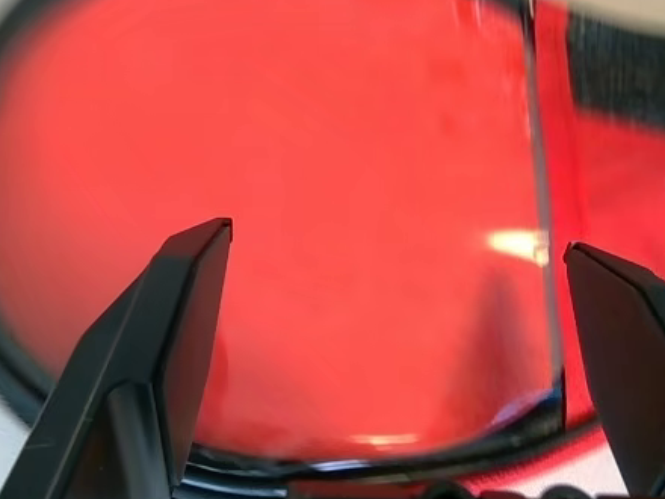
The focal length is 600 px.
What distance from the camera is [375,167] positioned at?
167mm

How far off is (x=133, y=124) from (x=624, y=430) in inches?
5.60

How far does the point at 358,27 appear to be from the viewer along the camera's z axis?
17.8 cm

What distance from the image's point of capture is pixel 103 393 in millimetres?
76

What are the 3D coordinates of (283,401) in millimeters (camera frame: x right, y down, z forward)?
(-12, 37, 147)

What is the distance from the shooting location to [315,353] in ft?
0.494

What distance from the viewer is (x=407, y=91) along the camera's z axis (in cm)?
17.2

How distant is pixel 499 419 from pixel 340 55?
111 millimetres

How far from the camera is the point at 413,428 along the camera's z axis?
145mm

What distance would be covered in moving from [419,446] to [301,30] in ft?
0.398

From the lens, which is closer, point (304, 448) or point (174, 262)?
point (174, 262)

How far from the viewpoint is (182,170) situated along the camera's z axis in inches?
6.53

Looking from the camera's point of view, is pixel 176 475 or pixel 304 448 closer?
pixel 176 475

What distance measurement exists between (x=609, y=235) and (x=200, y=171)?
0.112 meters

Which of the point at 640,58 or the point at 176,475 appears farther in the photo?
the point at 640,58

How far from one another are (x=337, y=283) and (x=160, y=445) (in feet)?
0.255

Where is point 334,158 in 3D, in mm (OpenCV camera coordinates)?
(1, -26, 167)

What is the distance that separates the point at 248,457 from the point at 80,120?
10.3 centimetres

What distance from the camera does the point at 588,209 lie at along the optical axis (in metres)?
0.159

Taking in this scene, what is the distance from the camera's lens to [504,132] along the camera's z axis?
0.167 metres

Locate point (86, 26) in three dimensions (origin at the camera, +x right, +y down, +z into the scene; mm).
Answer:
(-73, -66, 176)
